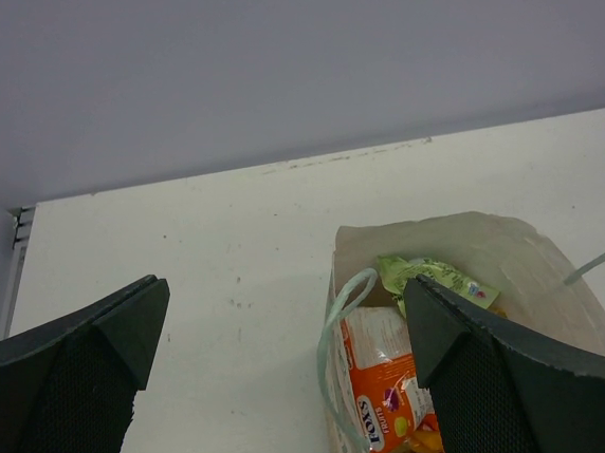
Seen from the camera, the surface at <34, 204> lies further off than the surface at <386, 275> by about 32.2 cm.
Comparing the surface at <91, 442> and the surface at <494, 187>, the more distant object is the surface at <494, 187>.
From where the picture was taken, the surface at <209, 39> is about 50.4 cm away.
